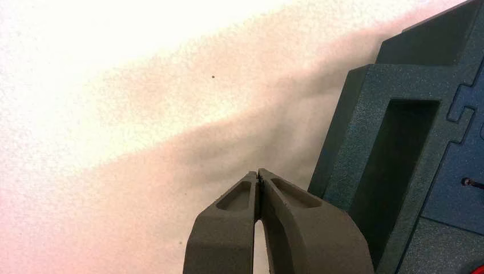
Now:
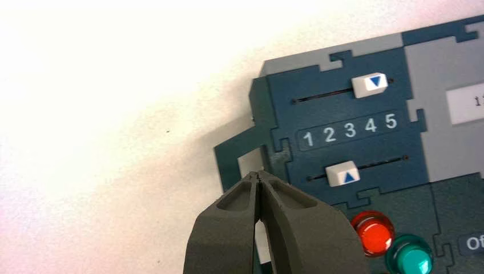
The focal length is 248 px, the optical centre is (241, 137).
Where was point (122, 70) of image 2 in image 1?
out of view
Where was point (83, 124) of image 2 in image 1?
[96, 53]
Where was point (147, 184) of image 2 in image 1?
[174, 143]
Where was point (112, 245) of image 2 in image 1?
[121, 214]
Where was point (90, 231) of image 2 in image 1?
[95, 193]
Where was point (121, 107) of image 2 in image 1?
[150, 36]
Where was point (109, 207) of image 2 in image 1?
[121, 166]
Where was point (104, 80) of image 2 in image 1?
out of view
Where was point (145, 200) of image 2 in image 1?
[169, 163]
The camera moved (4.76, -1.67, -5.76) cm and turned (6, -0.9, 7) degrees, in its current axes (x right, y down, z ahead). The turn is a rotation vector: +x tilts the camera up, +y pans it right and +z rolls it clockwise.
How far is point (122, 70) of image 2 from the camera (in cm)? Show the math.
Same point in image 1: out of view, so can't triangulate
Estimated depth ≈ 24.4 cm
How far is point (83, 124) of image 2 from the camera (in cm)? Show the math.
Same point in image 1: (96, 53)
Lens distortion: small
Corrected for the turn = (96, 53) rotated by (-6, 0.9, -7) degrees = (97, 99)
Shift in y = 99 − 124 = -25 px
Pixels from centre = 99 − 137 = -38 px
Depth = (focal length × move down − pixels from centre × move ahead) ÷ shift = (248 × (-1.67) − (-38) × (-5.76)) ÷ (-25) = (-414.16 − 218.88) ÷ (-25) = -633.04 ÷ (-25) = 25.3 cm
